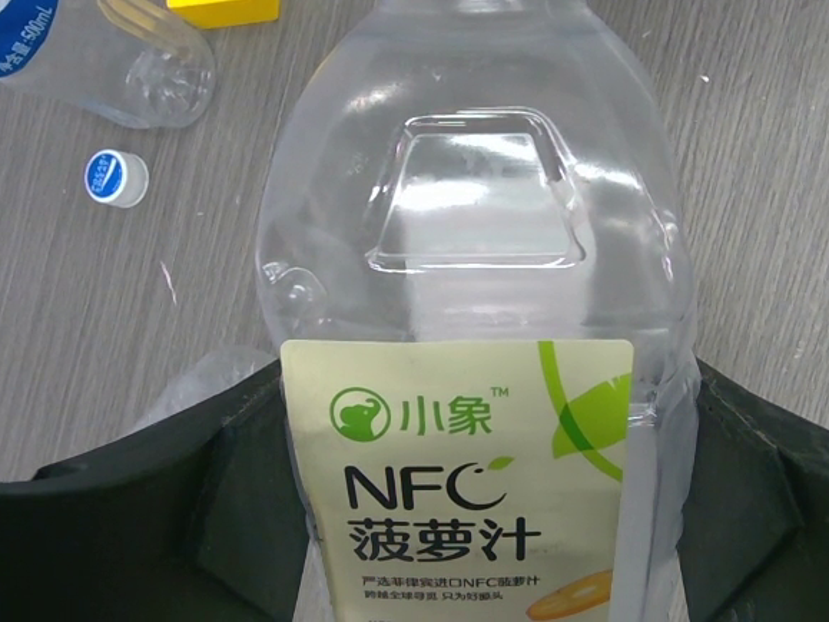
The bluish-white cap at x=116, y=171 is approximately 1.3 inches in width.
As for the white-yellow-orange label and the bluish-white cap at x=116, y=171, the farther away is the bluish-white cap.
